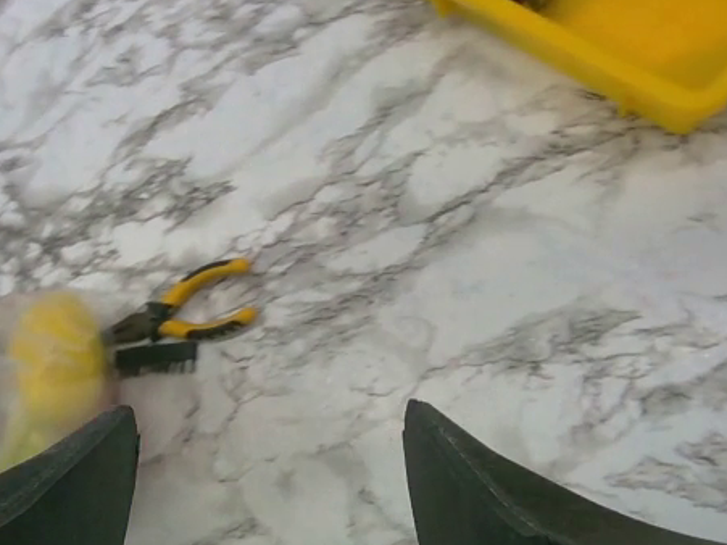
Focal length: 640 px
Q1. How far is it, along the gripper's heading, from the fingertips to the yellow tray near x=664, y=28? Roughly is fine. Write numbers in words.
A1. three hundred twenty-two millimetres

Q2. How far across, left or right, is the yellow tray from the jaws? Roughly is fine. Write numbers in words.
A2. right by two hundred forty-three millimetres

